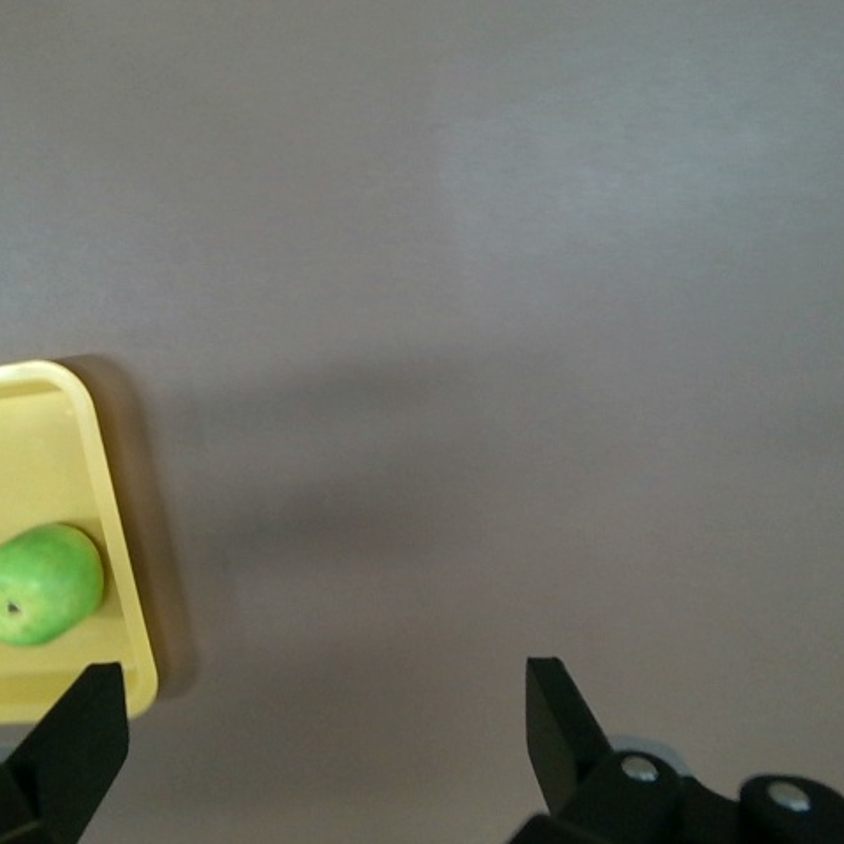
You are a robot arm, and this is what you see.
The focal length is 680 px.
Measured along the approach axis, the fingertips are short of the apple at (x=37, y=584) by 10.5 inches.
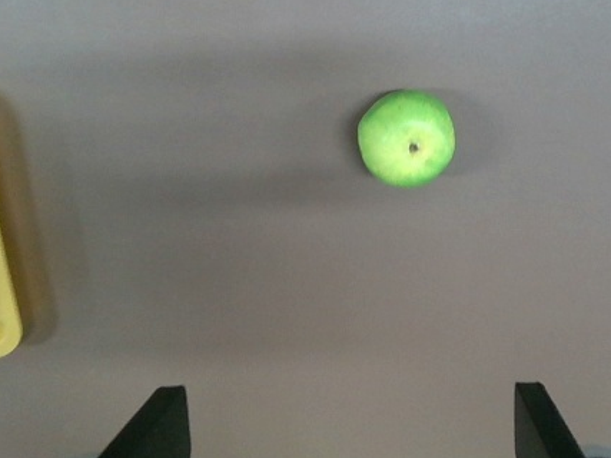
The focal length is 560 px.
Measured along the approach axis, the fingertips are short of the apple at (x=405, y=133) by 10.6 inches.
